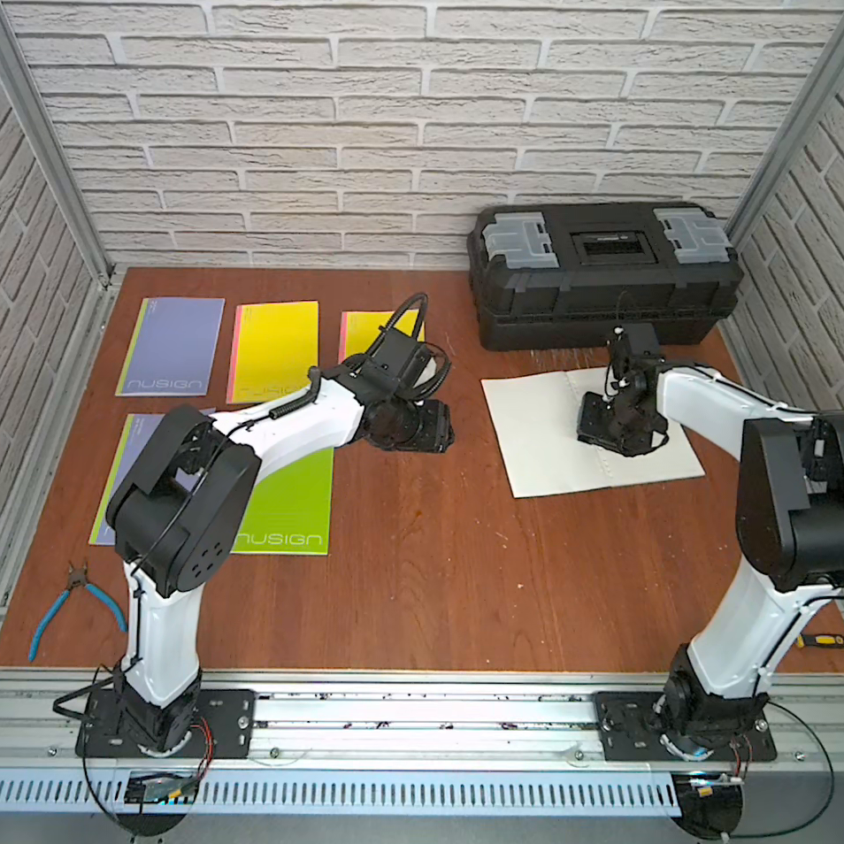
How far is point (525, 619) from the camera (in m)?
0.838
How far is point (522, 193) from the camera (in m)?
1.145
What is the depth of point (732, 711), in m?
0.653
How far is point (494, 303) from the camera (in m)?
1.008
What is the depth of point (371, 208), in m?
1.166
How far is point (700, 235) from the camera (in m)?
1.039
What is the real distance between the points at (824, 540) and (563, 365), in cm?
60.4
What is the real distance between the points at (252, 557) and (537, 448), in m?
0.453
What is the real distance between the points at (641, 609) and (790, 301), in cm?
57.0
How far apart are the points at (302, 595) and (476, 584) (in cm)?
23.5
